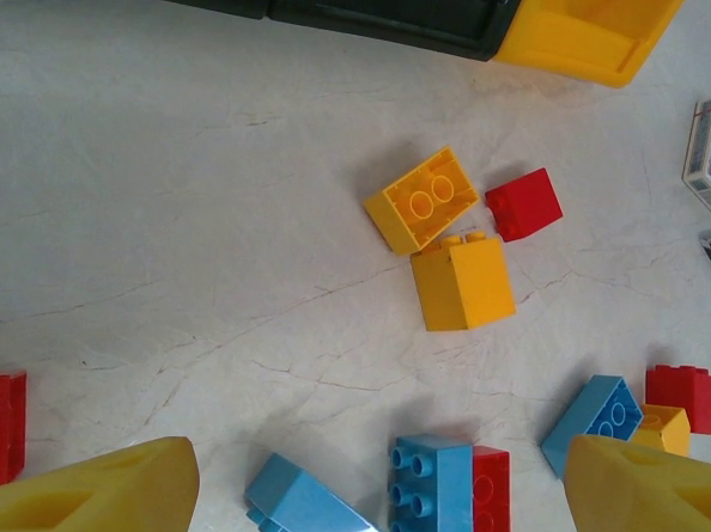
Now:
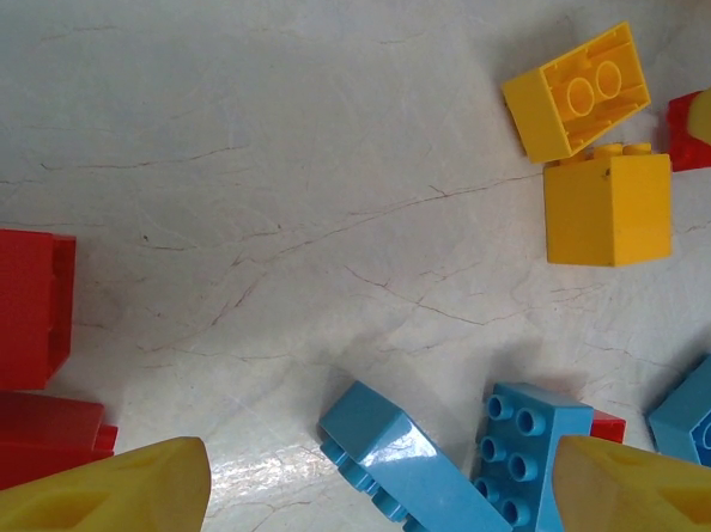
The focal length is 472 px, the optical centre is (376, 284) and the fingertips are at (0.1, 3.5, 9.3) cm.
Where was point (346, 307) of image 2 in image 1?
[257, 393]
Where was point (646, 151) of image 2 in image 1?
[481, 237]
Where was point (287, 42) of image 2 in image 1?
[187, 198]
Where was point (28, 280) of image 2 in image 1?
out of view
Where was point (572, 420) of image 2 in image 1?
[453, 458]
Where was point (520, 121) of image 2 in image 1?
[381, 226]
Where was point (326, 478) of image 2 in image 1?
out of view
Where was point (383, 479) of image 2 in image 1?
[296, 531]
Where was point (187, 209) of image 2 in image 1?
[117, 335]
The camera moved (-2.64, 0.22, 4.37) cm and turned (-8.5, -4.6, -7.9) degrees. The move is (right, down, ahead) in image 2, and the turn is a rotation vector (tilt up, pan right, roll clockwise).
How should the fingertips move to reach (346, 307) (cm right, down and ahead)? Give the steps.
Same point in image 1: (257, 393)
Lens distortion: small
Without the rotation = (257, 393) rotated by (8.5, 4.6, 7.9) degrees = (290, 306)
Disparity in x = 290 − 346 = -56 px
Pixels from centre = 290 − 376 = -86 px
Depth = (focal length × move right − pixels from centre × move ahead) ÷ disparity = (472 × (-2.64) − (-86) × 4.37) ÷ (-56) = (-1246.08 − (-375.82)) ÷ (-56) = -870.26 ÷ (-56) = 15.5 cm
Right of the camera = (x − centre x) × depth ÷ focal length = (346 − 376) × 15.5 ÷ 472 = -1.0 cm
Down from the camera = (y − centre y) × depth ÷ focal length = (307 − 284) × 15.5 ÷ 472 = 0.8 cm
Offset = (right, down, depth) − fingertips = (-1.0, 0.8, 15.5) − (0.1, 3.5, 9.3) = (-1.1, -2.7, 6.2) cm
Would the fingertips close on that exact spot? no
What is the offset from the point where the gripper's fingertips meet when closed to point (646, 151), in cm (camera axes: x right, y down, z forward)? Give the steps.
Same point in image 1: (481, 237)
Lens distortion: small
Without the rotation = (481, 237) rotated by (8.5, 4.6, 7.9) degrees = (535, 181)
Disparity in x = 535 − 646 = -111 px
Pixels from centre = 535 − 376 = 159 px
Depth = (focal length × move right − pixels from centre × move ahead) ÷ disparity = (472 × (-2.64) − 159 × 4.37) ÷ (-111) = (-1246.08 − 694.83) ÷ (-111) = -1940.91 ÷ (-111) = 17.5 cm
Right of the camera ≈ 10.2 cm
Down from the camera ≈ -5.0 cm
Offset = (right, down, depth) − fingertips = (10.2, -5.0, 17.5) − (0.1, 3.5, 9.3) = (10.1, -8.5, 8.2) cm
Would the fingertips close on that exact spot? no
